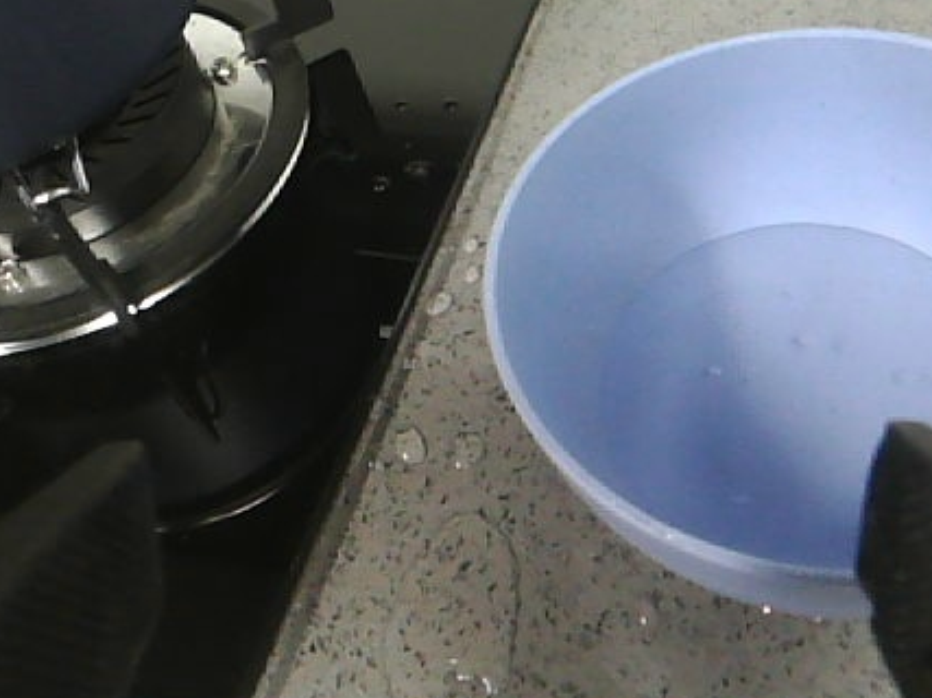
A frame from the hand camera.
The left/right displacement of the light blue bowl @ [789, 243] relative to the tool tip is 7.9 centimeters to the right.
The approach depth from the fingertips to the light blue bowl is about 18.5 centimeters.
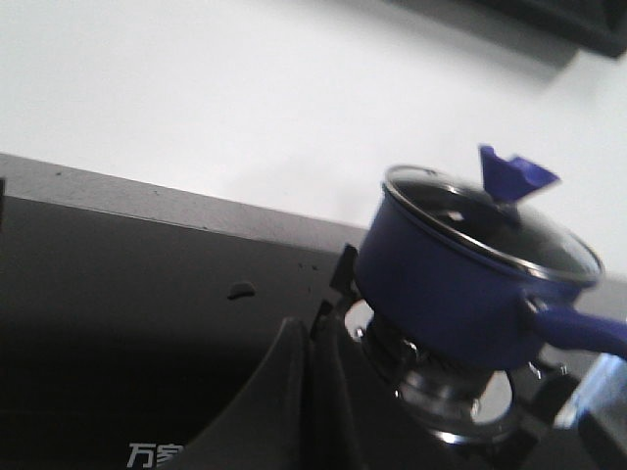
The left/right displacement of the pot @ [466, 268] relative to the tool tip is 9.8 centimeters to the right.
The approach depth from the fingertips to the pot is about 17.3 centimeters.
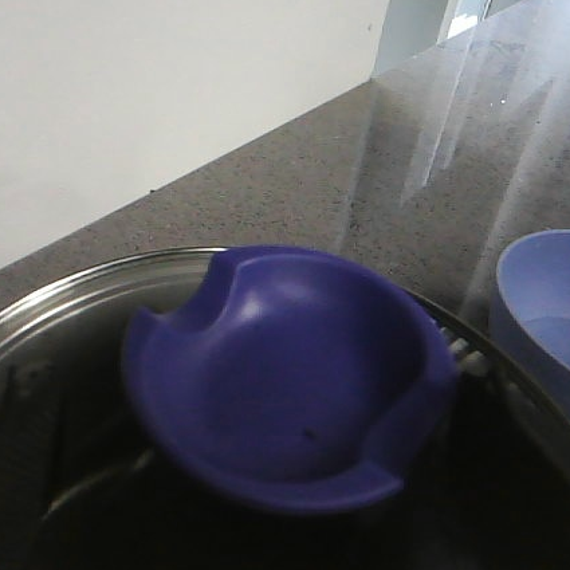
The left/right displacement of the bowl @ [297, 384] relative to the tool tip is 0.7 centimeters to the right.
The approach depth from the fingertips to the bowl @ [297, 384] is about 1.2 centimeters.
